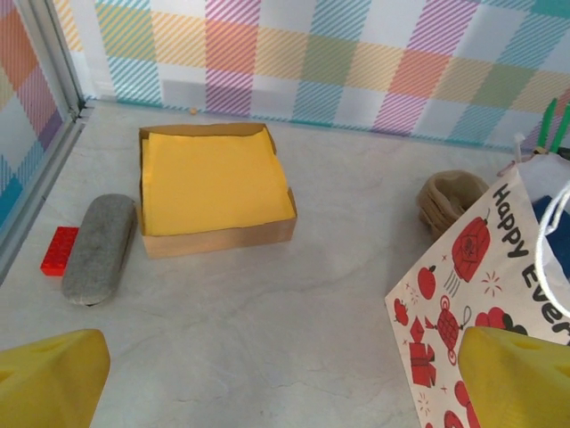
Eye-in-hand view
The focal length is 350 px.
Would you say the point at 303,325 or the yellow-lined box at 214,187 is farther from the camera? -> yellow-lined box at 214,187
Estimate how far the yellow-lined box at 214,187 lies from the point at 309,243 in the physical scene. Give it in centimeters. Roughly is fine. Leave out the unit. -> 17
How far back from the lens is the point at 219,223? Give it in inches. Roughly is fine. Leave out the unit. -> 19
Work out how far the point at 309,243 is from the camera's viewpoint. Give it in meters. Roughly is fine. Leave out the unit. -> 0.53
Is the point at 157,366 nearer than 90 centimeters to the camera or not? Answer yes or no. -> Yes.
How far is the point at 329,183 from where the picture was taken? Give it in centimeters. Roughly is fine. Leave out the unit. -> 62
